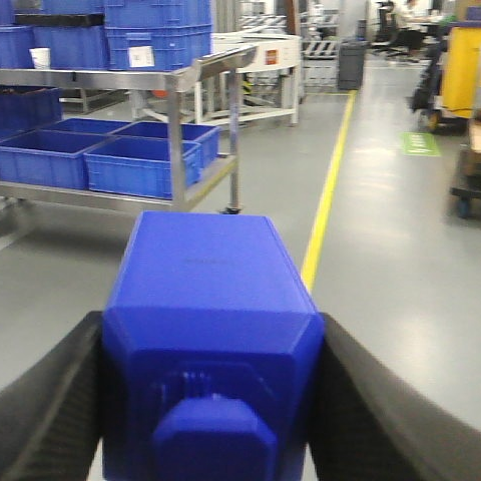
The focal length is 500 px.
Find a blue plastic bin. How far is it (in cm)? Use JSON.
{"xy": [212, 323], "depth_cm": 10.7}
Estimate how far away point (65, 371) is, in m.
0.09
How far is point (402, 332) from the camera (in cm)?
182.6
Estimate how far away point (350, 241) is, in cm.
250.3
